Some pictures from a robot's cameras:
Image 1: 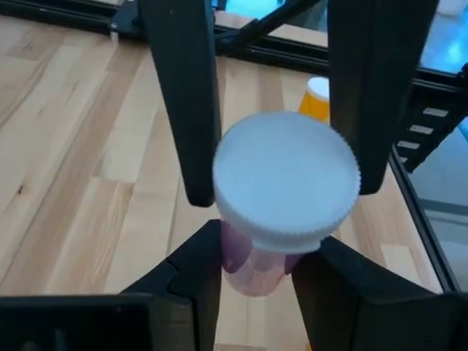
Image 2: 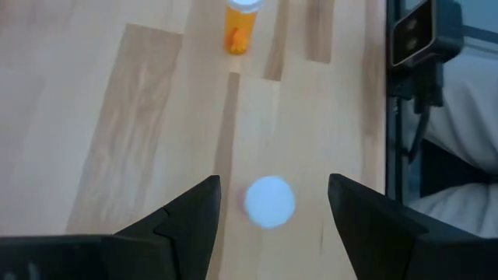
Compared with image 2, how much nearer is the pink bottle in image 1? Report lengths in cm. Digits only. 4.9
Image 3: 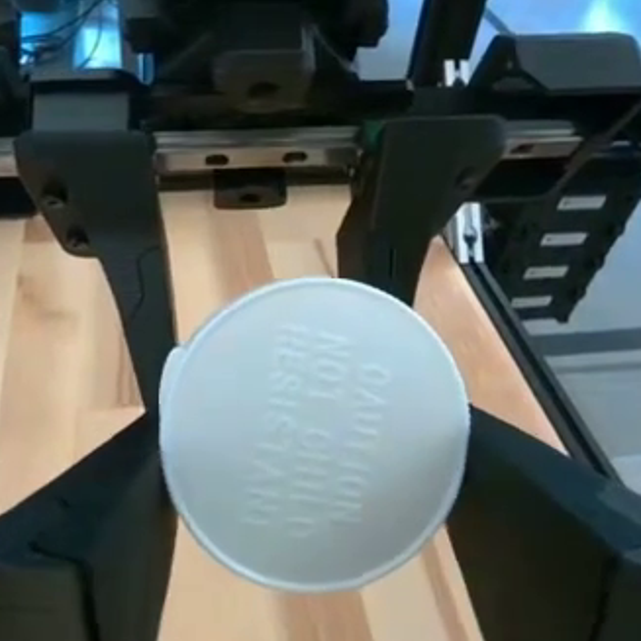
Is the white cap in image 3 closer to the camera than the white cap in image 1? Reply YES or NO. NO
